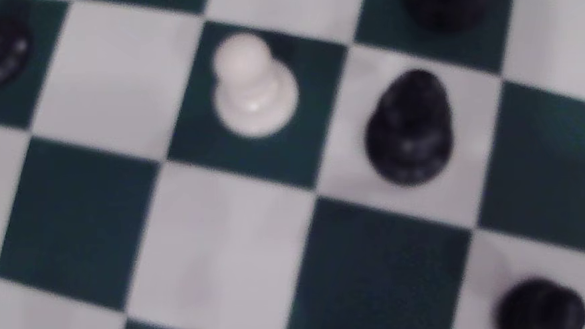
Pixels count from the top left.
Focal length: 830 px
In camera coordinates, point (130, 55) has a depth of 202 millimeters.
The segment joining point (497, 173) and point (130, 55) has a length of 94 millimeters.
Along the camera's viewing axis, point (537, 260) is 182 millimeters out.
